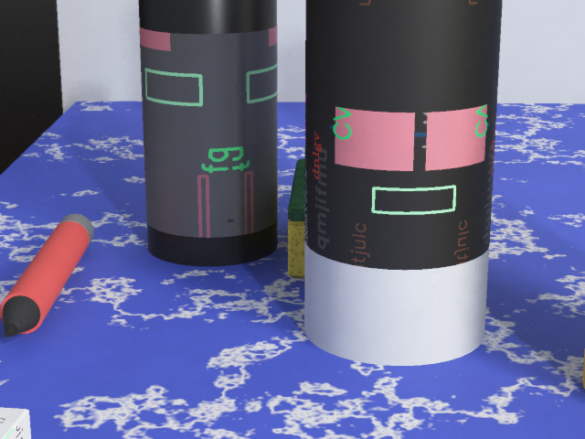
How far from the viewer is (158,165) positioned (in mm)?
567

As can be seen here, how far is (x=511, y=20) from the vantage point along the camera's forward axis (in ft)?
3.100

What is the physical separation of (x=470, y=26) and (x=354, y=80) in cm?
4.7

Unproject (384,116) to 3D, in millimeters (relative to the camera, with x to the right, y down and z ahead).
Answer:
(34, -38, 431)

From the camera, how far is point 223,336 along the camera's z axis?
19.20 inches

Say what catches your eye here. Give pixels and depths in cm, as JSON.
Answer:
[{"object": "marker", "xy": [46, 276], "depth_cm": 50.8}]

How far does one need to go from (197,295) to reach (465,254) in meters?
0.138

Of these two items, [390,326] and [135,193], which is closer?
[390,326]

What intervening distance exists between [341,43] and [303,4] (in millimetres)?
525

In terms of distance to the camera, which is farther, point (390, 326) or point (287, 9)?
point (287, 9)

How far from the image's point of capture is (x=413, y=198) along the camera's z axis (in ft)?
1.440

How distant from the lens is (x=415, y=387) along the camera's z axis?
1.444 feet

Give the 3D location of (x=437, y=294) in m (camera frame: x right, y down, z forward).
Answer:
(0.056, 0.029, 0.452)

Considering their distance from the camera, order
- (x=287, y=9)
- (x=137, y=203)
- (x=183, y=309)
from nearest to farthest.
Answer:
(x=183, y=309) < (x=137, y=203) < (x=287, y=9)

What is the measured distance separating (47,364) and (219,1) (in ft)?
0.608

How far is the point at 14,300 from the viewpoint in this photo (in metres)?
0.482

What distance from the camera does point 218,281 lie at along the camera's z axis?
1.811 feet

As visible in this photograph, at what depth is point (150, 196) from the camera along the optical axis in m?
0.579
